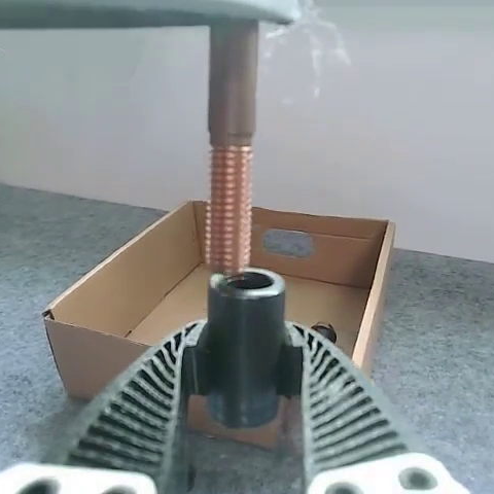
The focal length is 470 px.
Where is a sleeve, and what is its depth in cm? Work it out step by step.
Pixel: (244, 308)
Opposite edges: (199, 344), (280, 350)
Size in pixels = √((280 − 199)² + (350 − 344)²) = 81 px
Physical size ≈ 2.0 cm
Depth = focal length × physical size ÷ size in pixels = 470 × 2.0 ÷ 81 = 11.6 cm
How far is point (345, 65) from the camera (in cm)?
41.2
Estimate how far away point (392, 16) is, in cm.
38.0
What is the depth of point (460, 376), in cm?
31.3
